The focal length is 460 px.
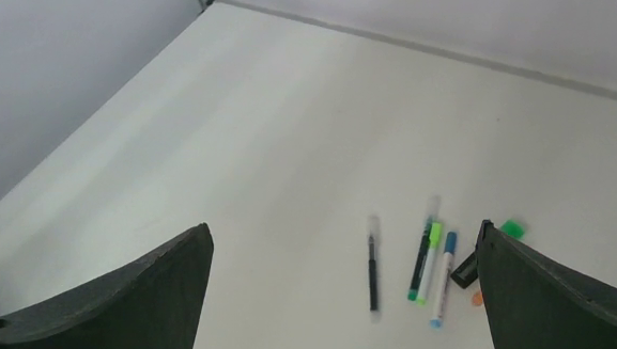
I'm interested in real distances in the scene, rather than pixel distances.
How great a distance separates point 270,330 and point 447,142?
35.6 centimetres

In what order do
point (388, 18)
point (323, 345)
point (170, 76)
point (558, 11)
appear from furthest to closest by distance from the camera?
point (170, 76)
point (388, 18)
point (558, 11)
point (323, 345)

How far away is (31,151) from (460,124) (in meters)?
0.78

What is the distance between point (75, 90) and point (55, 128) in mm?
84

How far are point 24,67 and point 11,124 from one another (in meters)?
0.10

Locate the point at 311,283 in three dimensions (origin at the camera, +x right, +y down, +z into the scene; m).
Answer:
(0.005, 0.138, 0.585)

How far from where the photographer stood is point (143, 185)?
76.6 cm

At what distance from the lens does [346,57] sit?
2.706 ft

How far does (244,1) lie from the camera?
1010mm

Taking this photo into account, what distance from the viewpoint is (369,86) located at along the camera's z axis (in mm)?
766

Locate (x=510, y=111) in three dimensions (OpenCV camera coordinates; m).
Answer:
(0.300, -0.094, 0.661)

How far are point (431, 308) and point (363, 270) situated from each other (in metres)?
0.10

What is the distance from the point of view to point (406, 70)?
2.518 ft

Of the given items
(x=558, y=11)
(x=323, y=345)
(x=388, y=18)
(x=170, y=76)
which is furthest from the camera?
(x=170, y=76)

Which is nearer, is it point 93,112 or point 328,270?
point 328,270

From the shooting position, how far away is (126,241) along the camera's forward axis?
0.70m

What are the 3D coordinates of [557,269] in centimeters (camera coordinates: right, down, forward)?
(5.8, 2.2, 10.1)

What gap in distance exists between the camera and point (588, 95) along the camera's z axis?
64.2 cm

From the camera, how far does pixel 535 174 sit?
59.0 centimetres

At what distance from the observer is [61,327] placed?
7.5 centimetres

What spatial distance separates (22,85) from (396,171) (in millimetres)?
679

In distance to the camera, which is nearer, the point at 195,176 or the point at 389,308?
the point at 389,308

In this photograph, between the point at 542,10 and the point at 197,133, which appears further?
the point at 197,133
